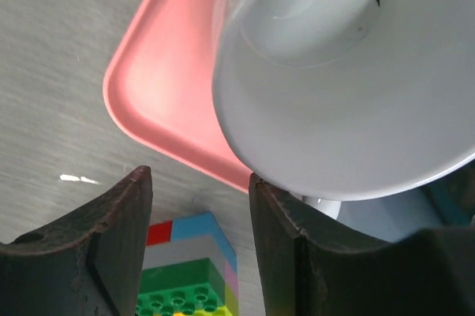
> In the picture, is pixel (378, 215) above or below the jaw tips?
Below
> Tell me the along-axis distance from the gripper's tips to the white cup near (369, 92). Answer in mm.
27 mm
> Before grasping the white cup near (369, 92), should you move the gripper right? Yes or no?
Yes
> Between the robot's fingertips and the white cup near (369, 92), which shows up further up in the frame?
The white cup near (369, 92)
